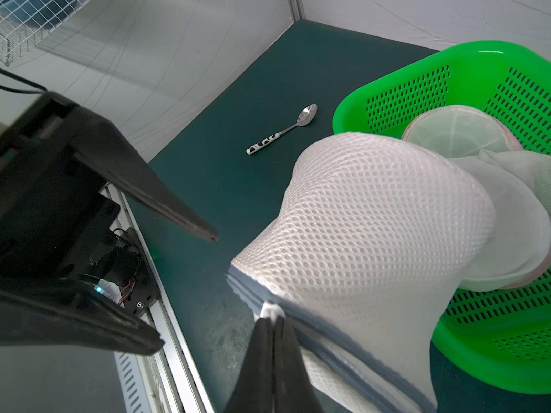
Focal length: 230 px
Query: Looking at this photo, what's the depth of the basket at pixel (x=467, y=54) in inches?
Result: 13.4 inches.
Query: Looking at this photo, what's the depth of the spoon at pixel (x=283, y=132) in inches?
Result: 20.8 inches.
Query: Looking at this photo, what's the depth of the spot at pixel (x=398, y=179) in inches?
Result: 5.3 inches.
